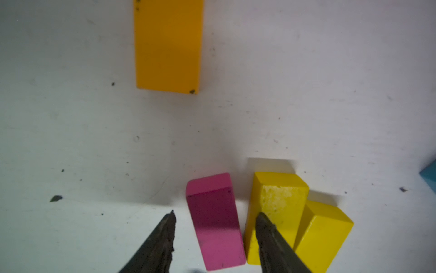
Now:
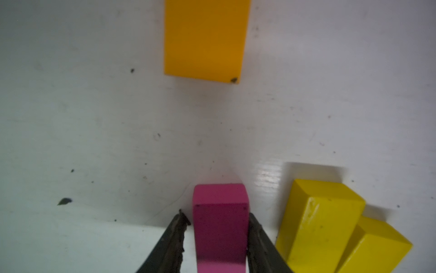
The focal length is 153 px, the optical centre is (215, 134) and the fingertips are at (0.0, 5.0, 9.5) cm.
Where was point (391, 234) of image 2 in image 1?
[337, 215]
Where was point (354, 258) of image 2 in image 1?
[307, 236]
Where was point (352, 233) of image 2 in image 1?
[302, 215]
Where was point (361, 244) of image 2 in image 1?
[311, 224]
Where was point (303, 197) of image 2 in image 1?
[259, 185]
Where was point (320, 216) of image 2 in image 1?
[273, 201]
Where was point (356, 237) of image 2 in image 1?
[307, 218]
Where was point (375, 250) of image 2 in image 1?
[323, 229]
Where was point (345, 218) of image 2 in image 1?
[294, 202]
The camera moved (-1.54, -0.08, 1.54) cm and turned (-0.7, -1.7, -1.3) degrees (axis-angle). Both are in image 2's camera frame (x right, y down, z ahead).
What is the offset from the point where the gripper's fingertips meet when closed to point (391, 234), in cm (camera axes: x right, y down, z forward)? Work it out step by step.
Same point in image 1: (337, 215)
Lens distortion: small
Without the rotation = (337, 215) rotated by (0.7, 1.7, 1.3) degrees = (342, 217)
Disparity in x = 342 - 391 = -49 px
Pixels from centre = 342 - 215 = 127 px
Depth = (focal length * move right - pixels from centre * move ahead) / disparity = (153 * (-1.54) - 127 * 1.54) / (-49) = (-235.62 - 195.58) / (-49) = -431.2 / (-49) = 8.8 cm
Right of the camera: about 10.2 cm
Down from the camera: about 5.4 cm
From the fingertips = (right, down, depth) - fingertips = (10.2, 5.4, 8.8) - (0.0, 5.0, 9.5) = (10.2, 0.4, -0.7) cm
If I closed now, would that point be between the fingertips? no
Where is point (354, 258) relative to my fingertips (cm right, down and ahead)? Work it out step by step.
Same point in image 1: (307, 236)
Lens distortion: small
Without the rotation = (307, 236) rotated by (0.7, 1.7, 1.3) degrees = (310, 237)
Disparity in x = 310 - 354 = -44 px
Pixels from centre = 310 - 215 = 95 px
Depth = (focal length * move right - pixels from centre * move ahead) / disparity = (153 * (-1.54) - 95 * 1.54) / (-44) = (-235.62 - 146.3) / (-44) = -381.92 / (-44) = 8.7 cm
Right of the camera: about 7.9 cm
Down from the camera: about 6.6 cm
From the fingertips = (right, down, depth) - fingertips = (7.9, 6.6, 8.7) - (0.0, 5.0, 9.5) = (7.9, 1.6, -0.8) cm
If I closed now, would that point be between the fingertips? no
